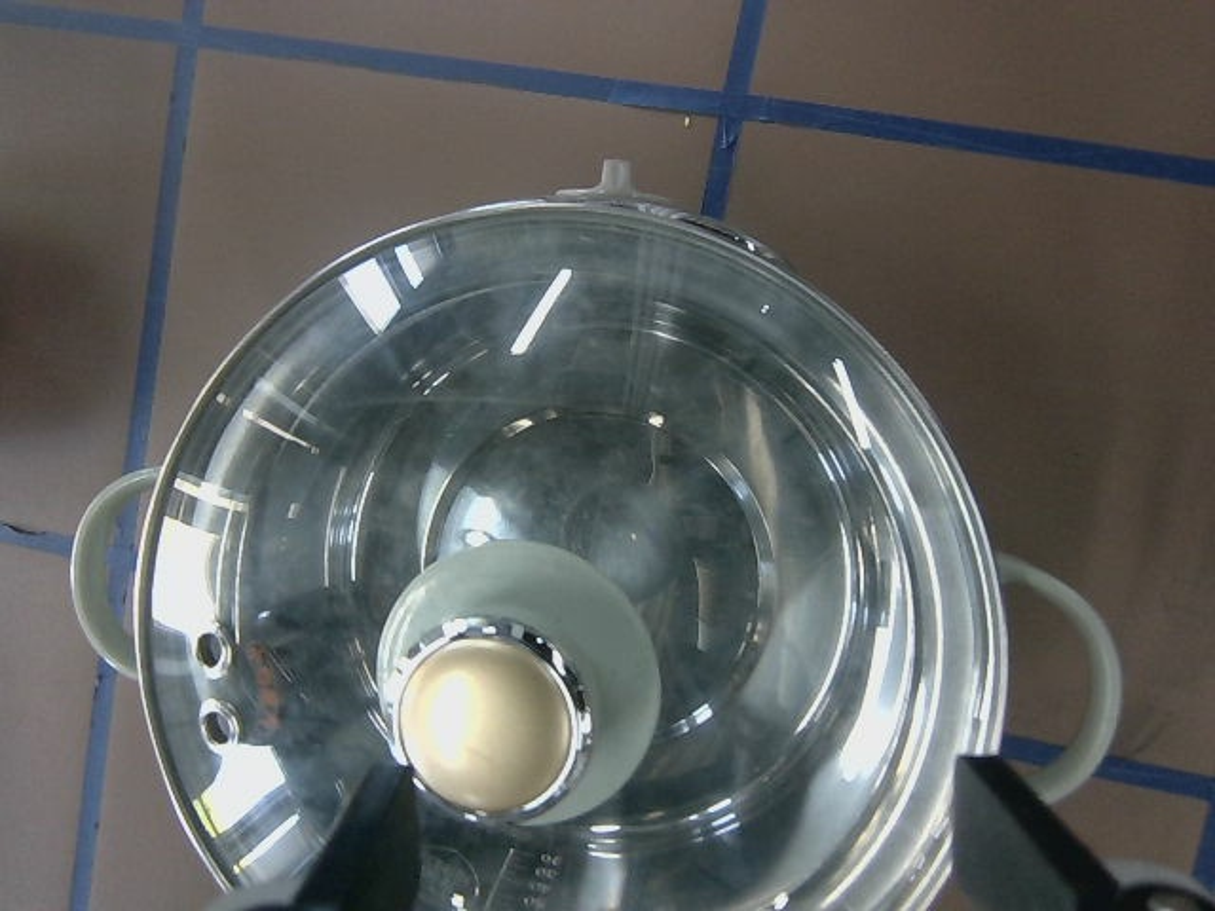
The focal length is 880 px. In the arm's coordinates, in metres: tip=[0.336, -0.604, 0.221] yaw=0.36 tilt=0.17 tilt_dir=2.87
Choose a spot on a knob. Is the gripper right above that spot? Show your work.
Knob: at (485, 712)
Where the gripper would land: (707, 615)
Gap right in the picture: about -0.041 m
Gap up in the picture: about 0.007 m (as if seen from straight overhead; perspective puts the point's pixel below the landing spot)
Picture right, in the arm's axes = (cos(yaw), sin(yaw)) = (cos(0.36), sin(0.36)) = (0.936, 0.352)
Picture up, in the arm's axes = (-sin(yaw), cos(yaw)) = (-0.352, 0.936)
Move = gap right * picture right + gap up * picture up = -0.041 * (0.936, 0.352) + 0.007 * (-0.352, 0.936) = (-0.041, -0.008) m
Target = tip + move = (0.336, -0.604) + (-0.041, -0.008) = (0.295, -0.612) m
Distance to move = sqrt((-0.041)^2 + (-0.008)^2) = 0.042 m
Lined up (within 0.02 m)? 0.042 >= 0.02, so no
